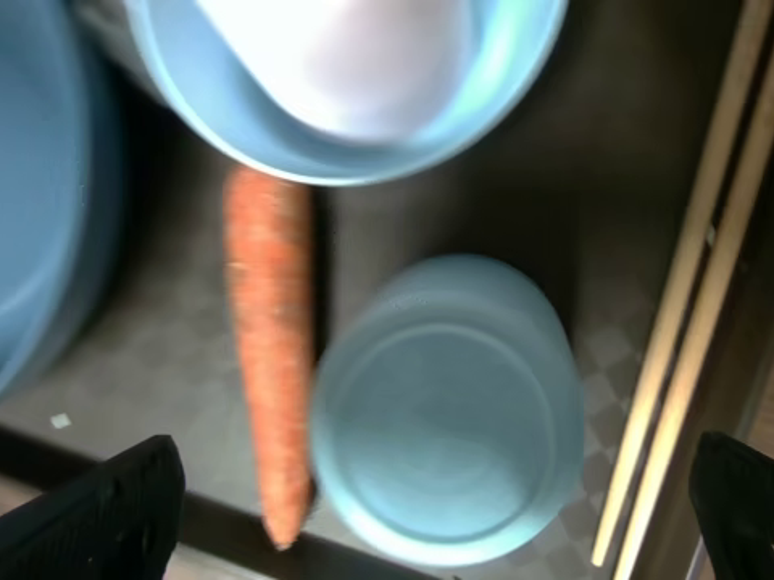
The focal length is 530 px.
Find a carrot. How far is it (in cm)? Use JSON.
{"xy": [265, 200], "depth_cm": 16.5}
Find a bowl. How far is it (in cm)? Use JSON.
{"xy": [208, 87], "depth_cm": 15.2}
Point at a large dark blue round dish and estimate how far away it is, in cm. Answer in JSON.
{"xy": [18, 171], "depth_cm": 19.9}
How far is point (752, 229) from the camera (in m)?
0.173
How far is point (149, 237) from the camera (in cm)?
19.6
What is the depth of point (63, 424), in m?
0.203
